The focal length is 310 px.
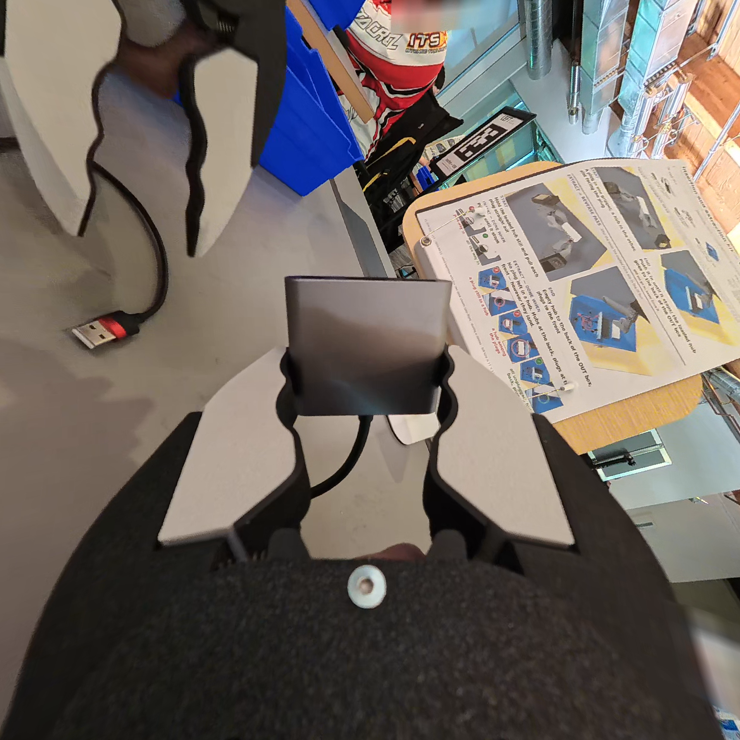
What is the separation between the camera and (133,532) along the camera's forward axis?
60 millimetres

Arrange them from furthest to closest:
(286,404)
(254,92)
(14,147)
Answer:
(14,147)
(254,92)
(286,404)

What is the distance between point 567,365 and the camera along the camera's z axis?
13.07 inches

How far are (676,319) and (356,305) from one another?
0.415 m

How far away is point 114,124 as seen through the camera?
0.758 feet

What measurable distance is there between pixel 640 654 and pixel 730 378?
19.911 ft

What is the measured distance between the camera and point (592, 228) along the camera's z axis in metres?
0.369

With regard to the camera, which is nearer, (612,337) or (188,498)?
(188,498)

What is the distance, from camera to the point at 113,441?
15.1 centimetres

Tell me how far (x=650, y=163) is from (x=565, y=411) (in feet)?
1.282

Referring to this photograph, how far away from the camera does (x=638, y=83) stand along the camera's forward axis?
3.160m

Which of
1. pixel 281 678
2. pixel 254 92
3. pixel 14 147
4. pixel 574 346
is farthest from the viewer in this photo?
pixel 574 346

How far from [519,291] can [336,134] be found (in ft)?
0.934

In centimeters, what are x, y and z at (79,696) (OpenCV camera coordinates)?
(-3.7, 4.2, 4.0)

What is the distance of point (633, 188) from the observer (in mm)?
398

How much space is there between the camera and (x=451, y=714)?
0.038 metres

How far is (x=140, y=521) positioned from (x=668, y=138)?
5.754 m

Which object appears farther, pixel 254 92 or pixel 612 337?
pixel 612 337

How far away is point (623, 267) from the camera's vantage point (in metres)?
0.357

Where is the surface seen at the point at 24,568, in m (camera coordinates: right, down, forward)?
(-0.127, 0.073, 0.114)

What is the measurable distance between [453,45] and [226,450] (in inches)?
278.71

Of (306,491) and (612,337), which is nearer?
(306,491)

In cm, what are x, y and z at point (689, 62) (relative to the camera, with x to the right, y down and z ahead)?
(313.9, -303.3, 308.7)
